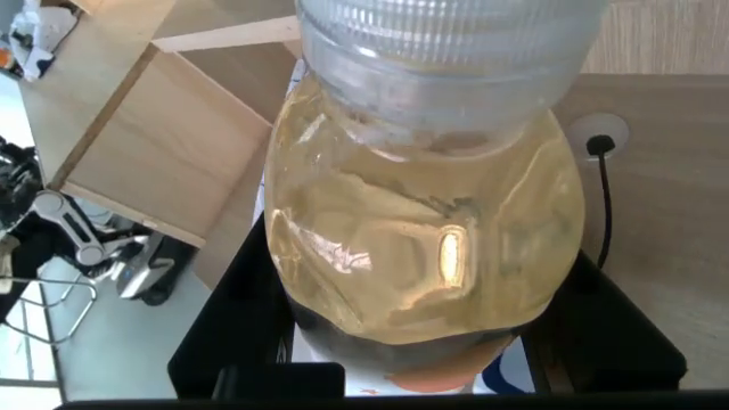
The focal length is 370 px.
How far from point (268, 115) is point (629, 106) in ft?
1.94

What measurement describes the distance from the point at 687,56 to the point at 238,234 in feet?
2.19

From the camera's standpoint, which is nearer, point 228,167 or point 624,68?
point 624,68

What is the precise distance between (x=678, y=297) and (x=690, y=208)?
83mm

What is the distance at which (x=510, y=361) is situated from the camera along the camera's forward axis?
0.955ft

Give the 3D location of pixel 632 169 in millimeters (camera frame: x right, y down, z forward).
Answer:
(270, -33, 364)

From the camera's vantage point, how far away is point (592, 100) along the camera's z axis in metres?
0.42

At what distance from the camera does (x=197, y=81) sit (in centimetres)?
66.1

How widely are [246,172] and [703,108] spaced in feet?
2.33

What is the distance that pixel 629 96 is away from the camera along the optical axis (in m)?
0.40

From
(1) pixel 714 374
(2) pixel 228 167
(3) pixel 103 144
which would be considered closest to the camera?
(1) pixel 714 374

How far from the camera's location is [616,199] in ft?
1.18

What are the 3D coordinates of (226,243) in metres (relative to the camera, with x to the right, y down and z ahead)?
(-0.260, 0.078, 0.697)

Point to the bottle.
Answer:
(422, 251)

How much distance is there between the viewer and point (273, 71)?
719 millimetres

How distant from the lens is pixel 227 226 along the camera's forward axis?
2.374 ft

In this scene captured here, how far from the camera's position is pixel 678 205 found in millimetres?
328

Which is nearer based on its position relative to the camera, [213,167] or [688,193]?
[688,193]
